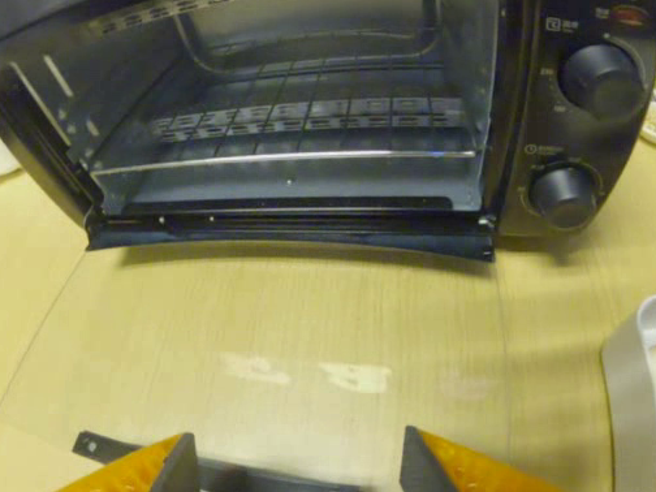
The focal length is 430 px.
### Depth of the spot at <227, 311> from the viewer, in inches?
9.7 in

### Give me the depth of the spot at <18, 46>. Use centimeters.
15.7 cm

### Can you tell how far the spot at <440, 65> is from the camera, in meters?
0.318 m

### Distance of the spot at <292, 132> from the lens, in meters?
0.296 m

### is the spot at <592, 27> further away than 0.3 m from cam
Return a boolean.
false

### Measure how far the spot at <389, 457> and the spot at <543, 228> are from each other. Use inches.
6.1 in

